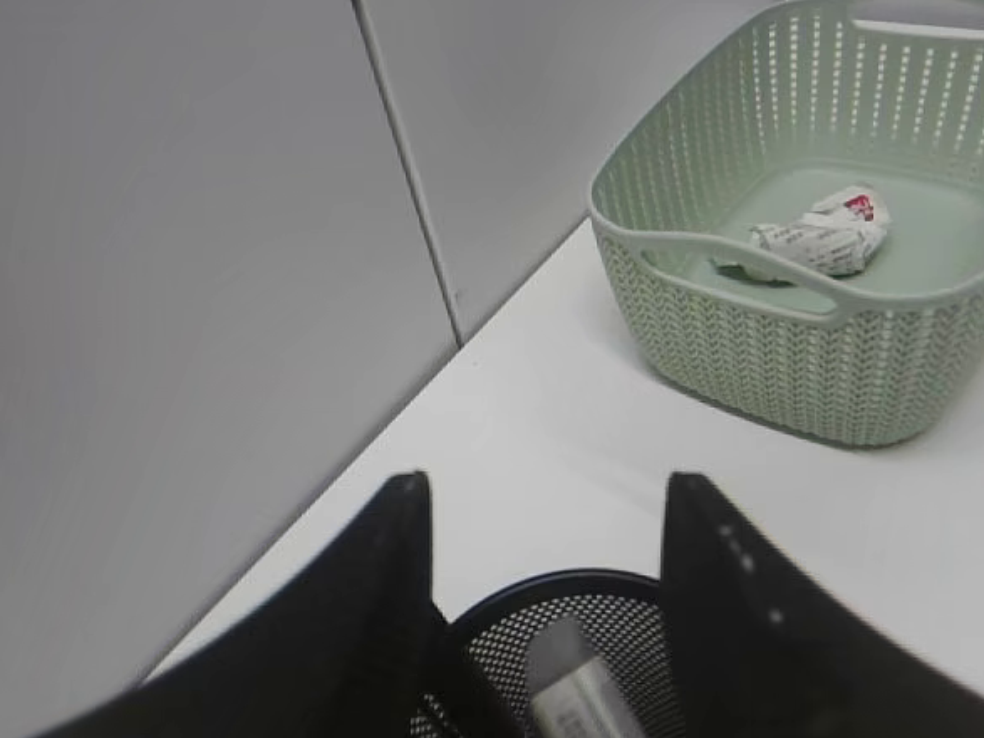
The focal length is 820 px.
Which way must the eraser at (577,705) move to reach the basket at (776,369), left or right?
[A] right
[B] left
Answer: [A] right
pick one, left or right: which side of the waste paper at (815,240) is the eraser at (577,705) on in the picture?
[A] right
[B] left
Answer: [B] left
Which way does the eraser at (577,705) need to move relative to the camera to reach the basket at (776,369), farther or closer?
[A] farther
[B] closer
Answer: [A] farther
in the picture, is the waste paper at (815,240) down or up relative to the eraser at (577,705)?
[A] down
[B] up
Answer: [B] up
